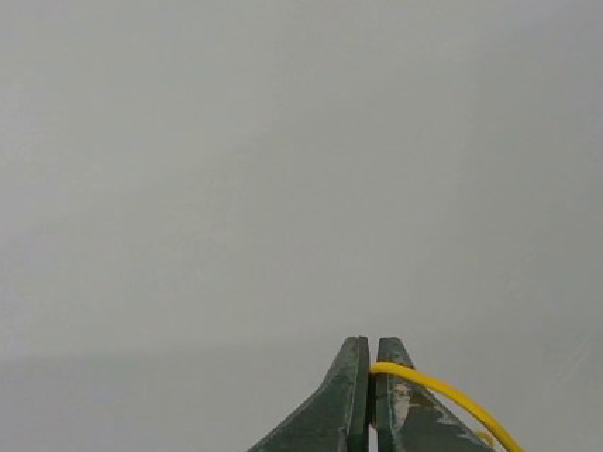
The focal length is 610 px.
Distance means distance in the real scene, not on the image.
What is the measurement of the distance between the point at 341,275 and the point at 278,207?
8.6cm

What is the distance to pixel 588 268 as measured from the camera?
568 millimetres

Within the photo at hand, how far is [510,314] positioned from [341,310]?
168 mm

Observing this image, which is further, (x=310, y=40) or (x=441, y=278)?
(x=441, y=278)

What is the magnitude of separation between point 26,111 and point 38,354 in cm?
21.8

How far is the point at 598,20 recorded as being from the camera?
0.529 meters

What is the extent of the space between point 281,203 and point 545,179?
0.816 feet

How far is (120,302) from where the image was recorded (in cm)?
58.0

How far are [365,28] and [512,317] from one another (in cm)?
30.4

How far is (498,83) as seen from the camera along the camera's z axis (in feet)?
1.772

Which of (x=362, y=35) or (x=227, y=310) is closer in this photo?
(x=362, y=35)

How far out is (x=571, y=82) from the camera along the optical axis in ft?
1.768

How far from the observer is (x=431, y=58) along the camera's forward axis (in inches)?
21.17

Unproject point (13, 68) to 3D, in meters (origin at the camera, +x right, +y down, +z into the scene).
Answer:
(-0.234, -0.128, 0.545)

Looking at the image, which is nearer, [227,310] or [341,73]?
[341,73]

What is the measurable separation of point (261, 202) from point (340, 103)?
113mm

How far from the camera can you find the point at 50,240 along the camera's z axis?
1.872 ft

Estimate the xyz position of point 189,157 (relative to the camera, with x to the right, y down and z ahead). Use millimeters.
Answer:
(-95, -59, 556)

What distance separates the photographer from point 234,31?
0.537 m

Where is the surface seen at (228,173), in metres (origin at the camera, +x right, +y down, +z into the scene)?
(-0.062, -0.045, 0.558)

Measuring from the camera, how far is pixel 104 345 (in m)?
0.589
